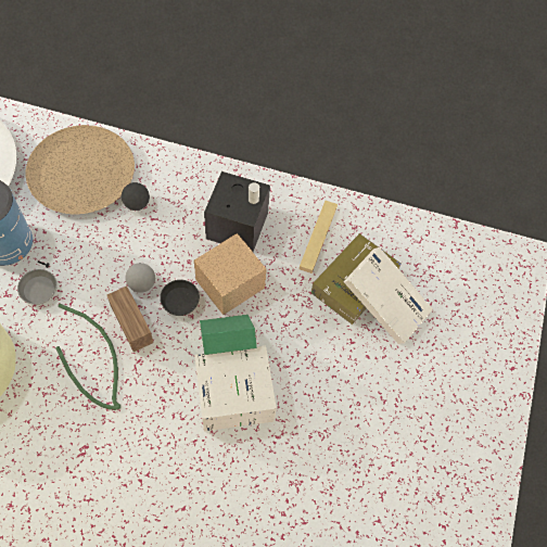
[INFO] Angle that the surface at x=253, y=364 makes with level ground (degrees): 0 deg
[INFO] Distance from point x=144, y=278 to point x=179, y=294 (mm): 54 millimeters
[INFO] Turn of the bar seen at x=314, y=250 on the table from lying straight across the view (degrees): 70 deg
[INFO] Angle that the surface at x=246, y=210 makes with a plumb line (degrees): 90 deg
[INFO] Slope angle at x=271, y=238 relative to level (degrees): 0 deg
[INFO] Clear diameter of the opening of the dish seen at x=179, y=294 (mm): 50 millimeters
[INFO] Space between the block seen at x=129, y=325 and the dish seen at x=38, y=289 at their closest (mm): 74 millimeters
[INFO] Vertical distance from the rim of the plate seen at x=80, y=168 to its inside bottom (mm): 11 millimeters
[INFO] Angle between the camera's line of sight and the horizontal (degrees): 62 deg
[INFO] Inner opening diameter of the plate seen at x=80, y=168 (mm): 154 millimeters
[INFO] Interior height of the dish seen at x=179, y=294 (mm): 12 millimeters
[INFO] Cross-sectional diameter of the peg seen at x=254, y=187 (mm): 14 millimeters
